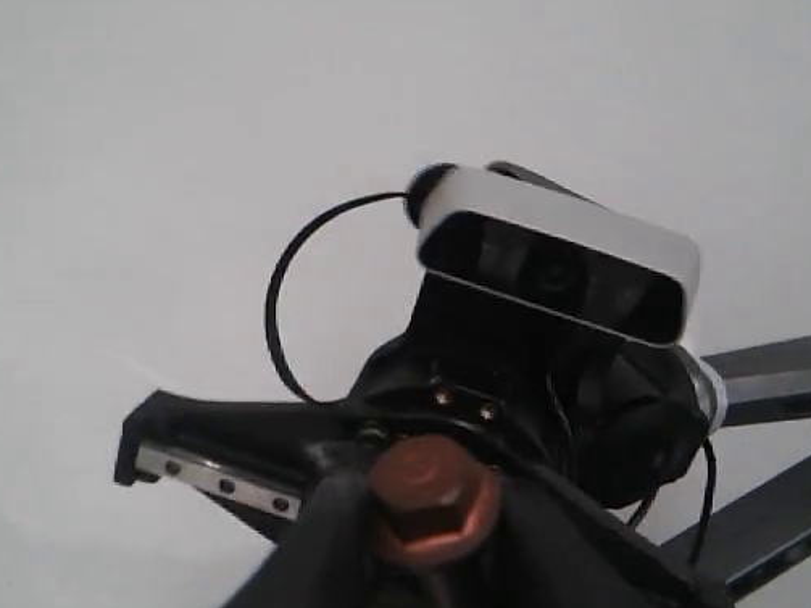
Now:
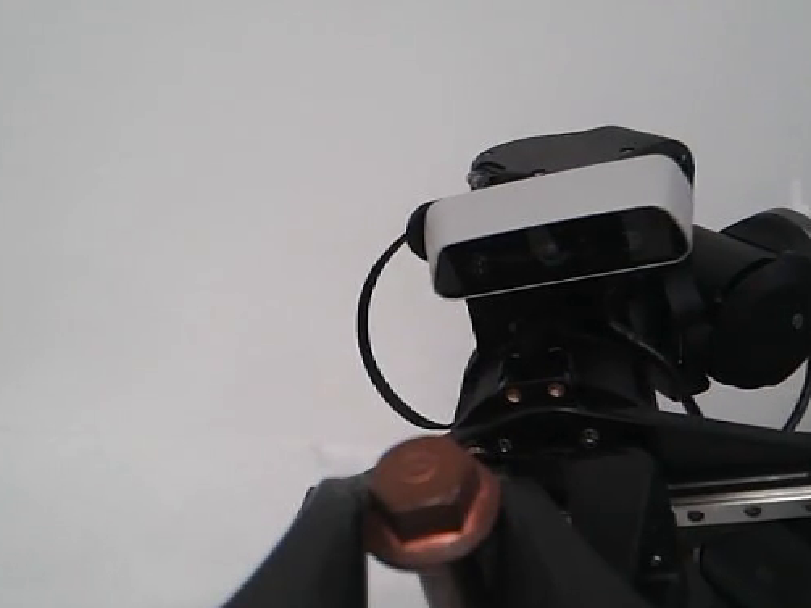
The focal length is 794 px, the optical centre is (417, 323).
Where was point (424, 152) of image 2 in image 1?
[382, 140]
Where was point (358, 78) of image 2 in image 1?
[350, 42]
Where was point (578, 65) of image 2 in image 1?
[552, 126]
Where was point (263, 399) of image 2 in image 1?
[120, 308]
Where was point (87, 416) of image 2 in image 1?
out of view
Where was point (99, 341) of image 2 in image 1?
out of view
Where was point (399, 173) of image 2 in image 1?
[350, 149]
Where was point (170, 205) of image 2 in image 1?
[107, 77]
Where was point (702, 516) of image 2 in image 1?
hidden
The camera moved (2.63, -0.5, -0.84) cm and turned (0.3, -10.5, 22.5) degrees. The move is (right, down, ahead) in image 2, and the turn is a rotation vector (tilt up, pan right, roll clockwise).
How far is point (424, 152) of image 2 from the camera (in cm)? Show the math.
Match in image 1: (382, 140)
Lens distortion: small
Corrected for the turn = (382, 140) rotated by (-0.3, 10.5, -22.5) degrees = (457, 143)
Disparity in x = 457 - 424 = 33 px
Pixels from centre = 457 - 417 = 40 px
Depth = (focal length * move right - pixels from centre * move ahead) / disparity = (794 * 2.63 - 40 * (-0.84)) / 33 = (2088.22 - (-33.6)) / 33 = 2121.82 / 33 = 64.3 cm
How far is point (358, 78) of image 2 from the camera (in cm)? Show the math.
Match in image 1: (350, 42)
Lens distortion: small
Corrected for the turn = (350, 42) rotated by (-0.3, 10.5, -22.5) degrees = (392, 68)
Disparity in x = 392 - 358 = 34 px
Pixels from centre = 392 - 417 = -25 px
Depth = (focal length * move right - pixels from centre * move ahead) / disparity = (794 * 2.63 - (-25) * (-0.84)) / 34 = (2088.22 - 21) / 34 = 2067.22 / 34 = 60.8 cm
